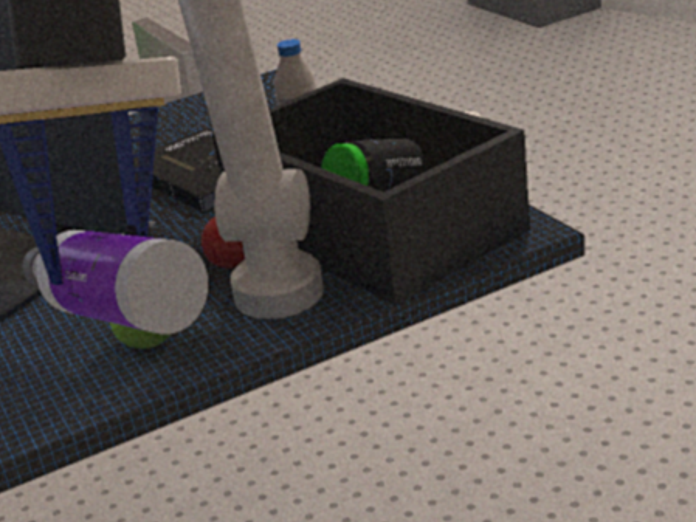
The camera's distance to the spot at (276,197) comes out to 112cm.
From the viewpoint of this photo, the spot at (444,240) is 119cm away.
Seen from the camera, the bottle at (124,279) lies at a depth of 71cm.
